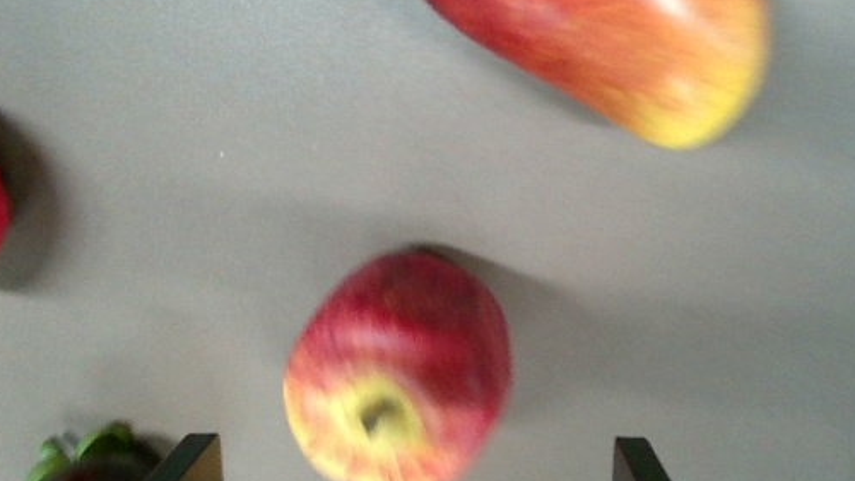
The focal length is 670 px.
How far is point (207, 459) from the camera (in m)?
0.143
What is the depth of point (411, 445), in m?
0.190
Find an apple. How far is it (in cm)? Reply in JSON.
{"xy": [399, 374], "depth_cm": 18.4}
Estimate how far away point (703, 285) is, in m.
0.227
